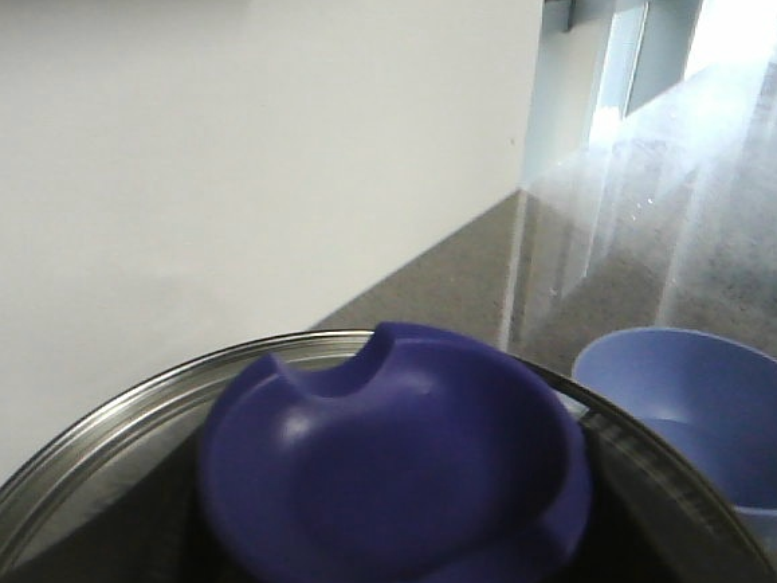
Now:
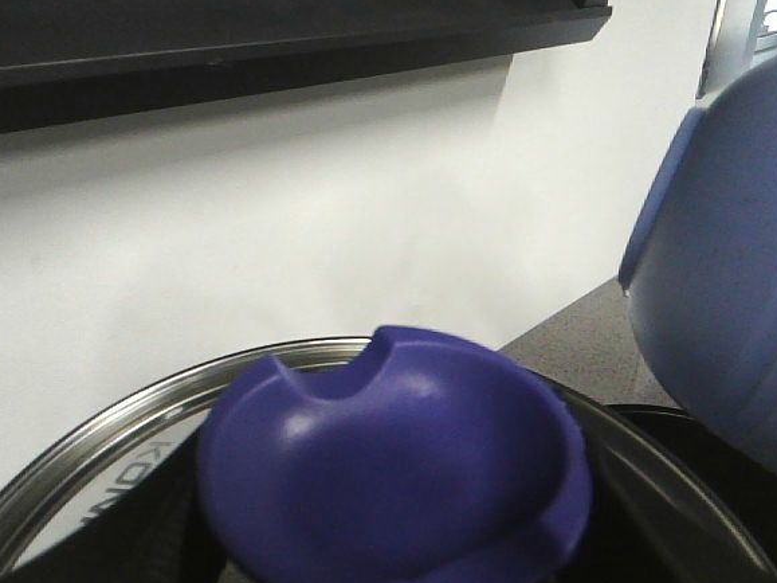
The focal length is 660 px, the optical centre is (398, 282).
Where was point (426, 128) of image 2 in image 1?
[129, 17]
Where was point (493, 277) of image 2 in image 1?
[290, 234]
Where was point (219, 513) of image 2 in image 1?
on the gripper
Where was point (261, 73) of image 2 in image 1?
out of view
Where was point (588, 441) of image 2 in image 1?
on the gripper
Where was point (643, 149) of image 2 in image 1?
[484, 74]
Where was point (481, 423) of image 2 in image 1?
moved
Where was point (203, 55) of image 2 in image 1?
out of view
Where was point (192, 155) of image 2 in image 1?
out of view
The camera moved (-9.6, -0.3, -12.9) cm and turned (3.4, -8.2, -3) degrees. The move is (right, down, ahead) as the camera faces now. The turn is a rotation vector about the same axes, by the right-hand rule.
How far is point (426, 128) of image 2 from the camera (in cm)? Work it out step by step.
In image 1: (129, 17)
Lens distortion: small
Without the rotation = (129, 17) rotated by (-3.4, 8.2, 3) degrees = (250, 62)
Parallax in x = 250 - 426 = -176 px
Pixels from centre = 250 - 398 = -148 px
Depth = (focal length · move right - pixels from centre · move ahead) / parallax = (660 · (-9.6) - (-148) · (-12.9)) / (-176) = (-6336 - 1909.2) / (-176) = -8245.2 / (-176) = 46.8 cm
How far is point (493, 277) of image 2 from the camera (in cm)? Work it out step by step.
In image 1: (290, 234)
Lens distortion: small
Without the rotation = (290, 234) rotated by (-3.4, 8.2, 3) degrees = (387, 271)
Parallax in x = 387 - 493 = -106 px
Pixels from centre = 387 - 398 = -11 px
Depth = (focal length · move right - pixels from centre · move ahead) / parallax = (660 · (-9.6) - (-11) · (-12.9)) / (-106) = (-6336 - 141.9) / (-106) = -6477.9 / (-106) = 61.1 cm
